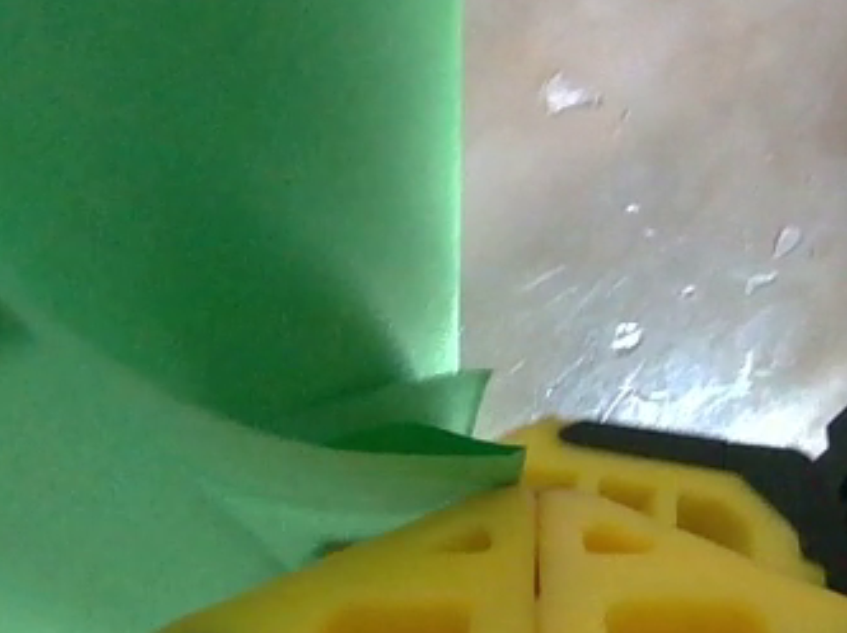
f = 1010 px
The gap from the gripper tips to the green paper near <90, 13> is around 0.065 m.
